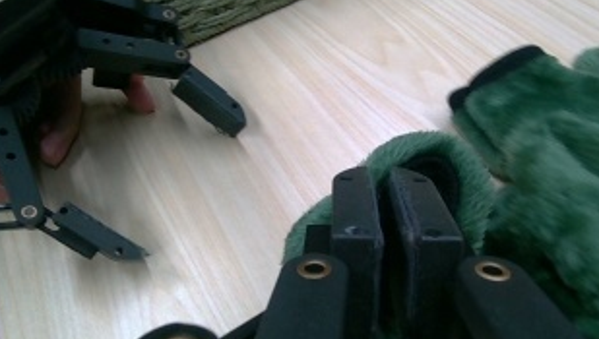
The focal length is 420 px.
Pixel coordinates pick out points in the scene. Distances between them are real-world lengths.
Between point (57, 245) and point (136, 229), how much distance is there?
4.1 centimetres

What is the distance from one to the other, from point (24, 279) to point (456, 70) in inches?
9.90

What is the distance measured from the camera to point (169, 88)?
279 millimetres

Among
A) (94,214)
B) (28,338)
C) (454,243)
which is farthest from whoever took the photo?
(94,214)

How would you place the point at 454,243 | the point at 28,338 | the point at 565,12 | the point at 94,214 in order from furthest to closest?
the point at 565,12 > the point at 94,214 > the point at 28,338 > the point at 454,243

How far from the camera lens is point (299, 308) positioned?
2.30 inches

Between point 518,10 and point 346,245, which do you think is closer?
point 346,245

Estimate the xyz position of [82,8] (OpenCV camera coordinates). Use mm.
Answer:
(-100, -75, 204)

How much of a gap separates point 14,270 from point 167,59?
0.420 ft

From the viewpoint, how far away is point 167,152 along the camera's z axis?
0.246 meters

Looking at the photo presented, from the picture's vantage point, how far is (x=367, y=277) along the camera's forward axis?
7.1 centimetres

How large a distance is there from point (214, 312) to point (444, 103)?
15.9cm

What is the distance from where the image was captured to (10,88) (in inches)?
7.14

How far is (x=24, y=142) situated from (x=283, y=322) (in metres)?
0.170

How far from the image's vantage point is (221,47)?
294 mm

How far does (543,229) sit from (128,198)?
0.197 metres

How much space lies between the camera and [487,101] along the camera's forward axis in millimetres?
186

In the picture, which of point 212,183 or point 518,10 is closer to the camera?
point 212,183

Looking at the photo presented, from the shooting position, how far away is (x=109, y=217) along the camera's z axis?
0.743 ft

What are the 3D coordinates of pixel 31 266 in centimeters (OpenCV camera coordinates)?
(-13.1, 4.8, 21.8)

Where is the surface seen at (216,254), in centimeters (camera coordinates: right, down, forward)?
(-3.8, 4.0, 20.1)

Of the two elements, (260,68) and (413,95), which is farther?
(260,68)

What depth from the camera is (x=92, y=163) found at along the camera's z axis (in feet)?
0.828
